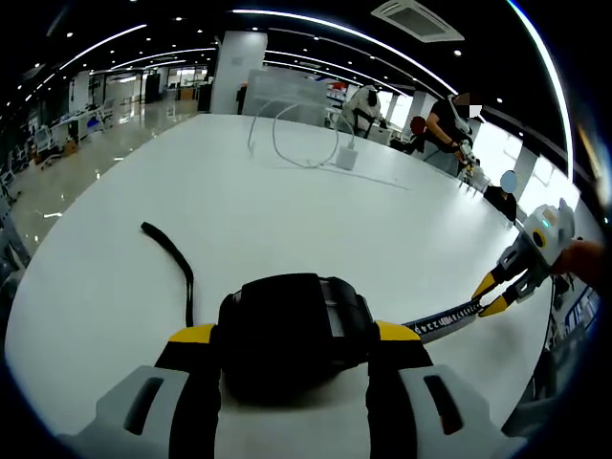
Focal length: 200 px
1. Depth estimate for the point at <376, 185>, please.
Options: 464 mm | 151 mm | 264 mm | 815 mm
464 mm
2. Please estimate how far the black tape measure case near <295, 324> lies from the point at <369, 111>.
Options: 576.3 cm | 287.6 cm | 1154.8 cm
287.6 cm
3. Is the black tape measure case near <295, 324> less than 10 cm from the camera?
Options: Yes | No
Yes
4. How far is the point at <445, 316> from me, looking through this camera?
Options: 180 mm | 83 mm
180 mm
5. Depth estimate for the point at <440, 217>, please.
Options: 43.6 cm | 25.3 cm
43.6 cm
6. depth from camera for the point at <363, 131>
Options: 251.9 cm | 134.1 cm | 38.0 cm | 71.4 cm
251.9 cm
